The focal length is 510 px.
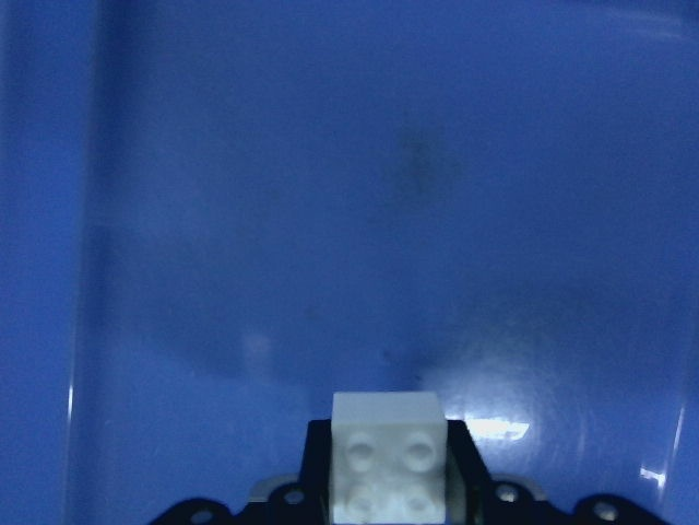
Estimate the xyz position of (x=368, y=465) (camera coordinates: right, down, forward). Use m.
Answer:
(0.004, 0.054, 0.135)

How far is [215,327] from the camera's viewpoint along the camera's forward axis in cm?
17.4

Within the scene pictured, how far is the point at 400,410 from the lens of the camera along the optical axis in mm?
142

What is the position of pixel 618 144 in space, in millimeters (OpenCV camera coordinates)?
(91, -40, 173)

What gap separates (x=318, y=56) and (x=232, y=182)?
0.05m

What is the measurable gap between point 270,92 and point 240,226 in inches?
1.81

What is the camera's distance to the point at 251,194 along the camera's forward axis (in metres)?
0.17

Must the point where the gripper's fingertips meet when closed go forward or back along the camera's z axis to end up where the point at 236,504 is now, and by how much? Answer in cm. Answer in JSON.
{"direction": "forward", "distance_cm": 2.0}

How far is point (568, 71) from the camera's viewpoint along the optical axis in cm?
17.1

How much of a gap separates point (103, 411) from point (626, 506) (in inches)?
6.32

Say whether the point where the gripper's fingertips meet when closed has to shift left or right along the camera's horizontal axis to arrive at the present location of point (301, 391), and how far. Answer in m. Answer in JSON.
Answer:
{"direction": "left", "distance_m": 0.030}

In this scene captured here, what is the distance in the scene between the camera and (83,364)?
0.17 metres

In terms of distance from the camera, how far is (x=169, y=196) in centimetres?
17.0

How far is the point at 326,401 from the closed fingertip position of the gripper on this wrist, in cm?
2.9

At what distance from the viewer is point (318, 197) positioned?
17.2 cm

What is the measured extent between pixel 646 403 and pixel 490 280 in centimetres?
7.3

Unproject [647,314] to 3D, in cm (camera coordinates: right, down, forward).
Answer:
(10.4, 1.9, 17.9)

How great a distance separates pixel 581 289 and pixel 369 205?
8.0 cm

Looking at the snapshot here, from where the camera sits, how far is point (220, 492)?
0.590ft

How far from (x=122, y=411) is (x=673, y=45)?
0.746ft

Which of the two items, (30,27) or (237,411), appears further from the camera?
(237,411)

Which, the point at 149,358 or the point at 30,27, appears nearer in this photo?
the point at 30,27

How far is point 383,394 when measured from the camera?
15.2 centimetres

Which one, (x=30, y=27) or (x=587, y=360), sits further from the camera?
(x=587, y=360)

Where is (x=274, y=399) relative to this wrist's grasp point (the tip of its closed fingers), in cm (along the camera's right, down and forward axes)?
(-4.0, -1.0, 1.7)
